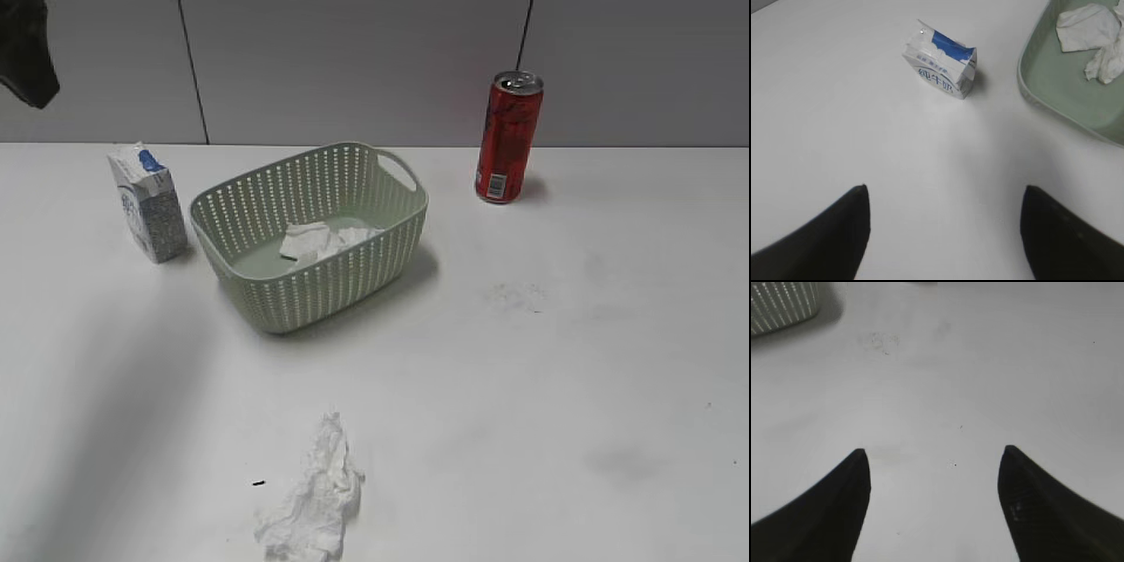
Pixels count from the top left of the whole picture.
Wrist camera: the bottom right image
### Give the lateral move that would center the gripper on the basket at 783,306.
Probably 20.6 centimetres to the left.

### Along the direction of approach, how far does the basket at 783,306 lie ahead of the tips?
33.3 centimetres along the approach axis.

